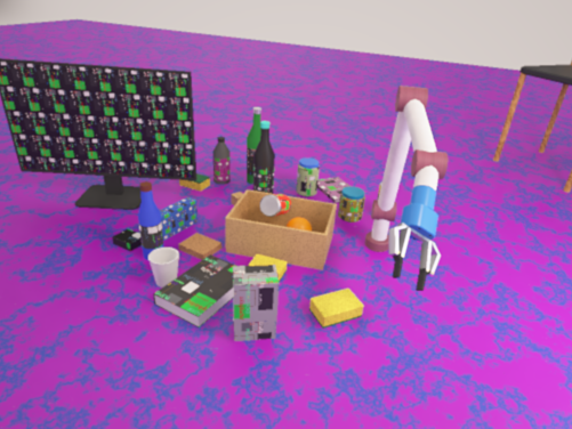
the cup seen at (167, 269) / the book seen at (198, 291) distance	0.10 m.
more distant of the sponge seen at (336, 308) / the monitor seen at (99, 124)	The monitor.
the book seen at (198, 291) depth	1.07 m.
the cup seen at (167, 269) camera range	1.10 m.
